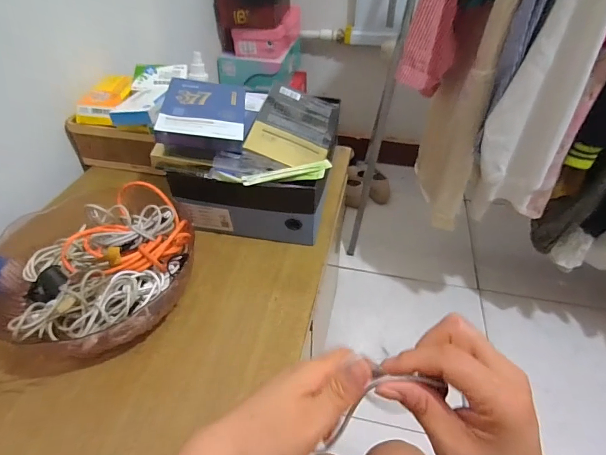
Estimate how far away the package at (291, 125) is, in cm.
58.8
